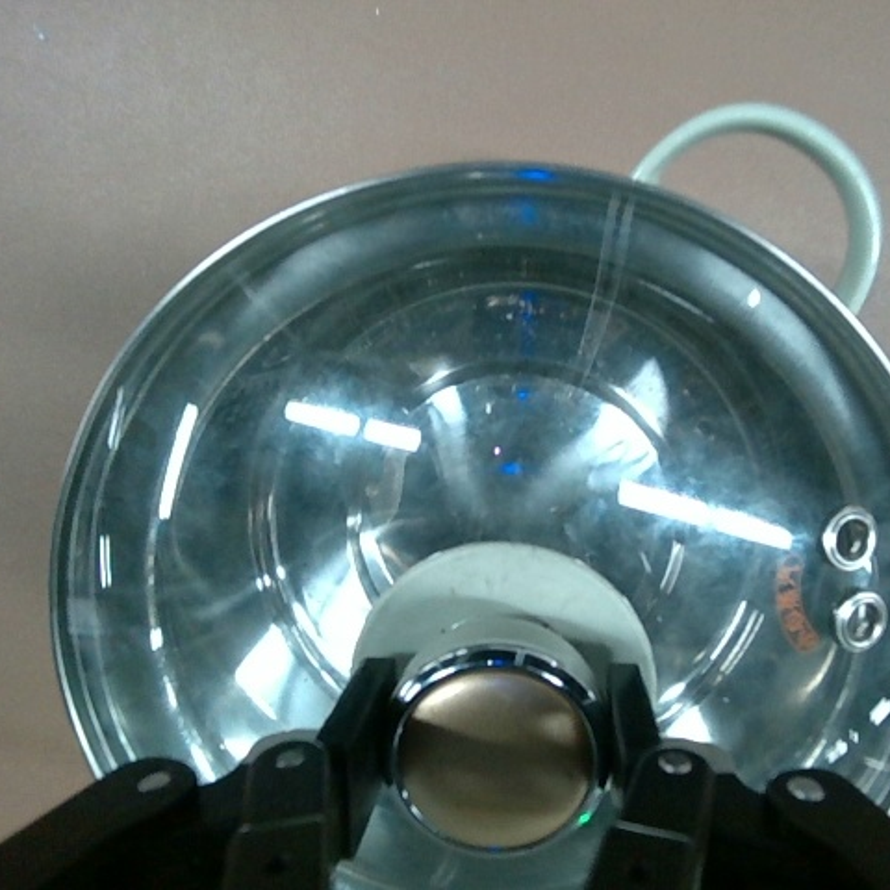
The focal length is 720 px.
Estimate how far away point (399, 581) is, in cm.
15.6
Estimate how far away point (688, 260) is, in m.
0.181
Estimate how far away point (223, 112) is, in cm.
29.1
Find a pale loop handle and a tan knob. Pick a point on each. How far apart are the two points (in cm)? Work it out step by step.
Pale loop handle: at (835, 152), depth ≈ 29.5 cm
Tan knob: at (494, 748), depth ≈ 13.2 cm
Difference in the image plane ≈ 22.0 cm
Depth difference = 29.5 − 13.2 = 16.3 cm
Straight-line distance = √(difference in the image plane² + depth difference²) = √(22.0² + 16.3²) = 27.4 cm
